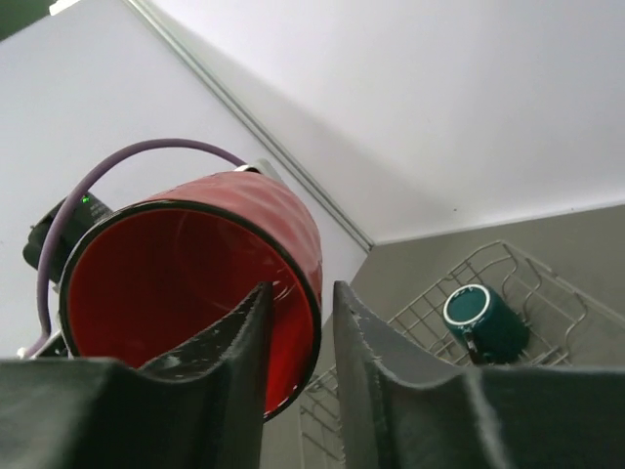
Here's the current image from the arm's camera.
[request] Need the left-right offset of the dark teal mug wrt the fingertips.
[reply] right by 230 mm
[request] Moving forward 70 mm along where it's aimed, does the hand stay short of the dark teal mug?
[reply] yep
